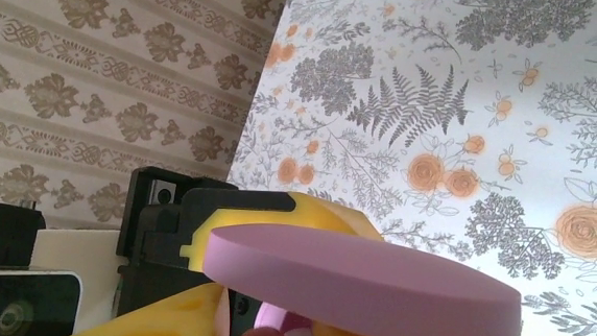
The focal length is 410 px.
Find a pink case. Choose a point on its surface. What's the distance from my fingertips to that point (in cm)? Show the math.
Where the fingertips would meet: pixel (271, 299), depth ~ 9.3 cm
Pink case: pixel (384, 291), depth ~ 5.9 cm
Forward = object depth - fingertip depth = 5.9 - 9.3 = -3.4 cm
Right of the fingertips ~ 1.6 cm
Down from the fingertips ~ -1.4 cm
Straight-line distance = sqrt(forward**2 + right**2 + down**2) = sqrt((-3.4)**2 + 1.6**2 + (-1.4)**2) = 4.0 cm
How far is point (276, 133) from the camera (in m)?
0.642
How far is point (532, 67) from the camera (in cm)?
37.5
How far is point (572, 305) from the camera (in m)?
0.309
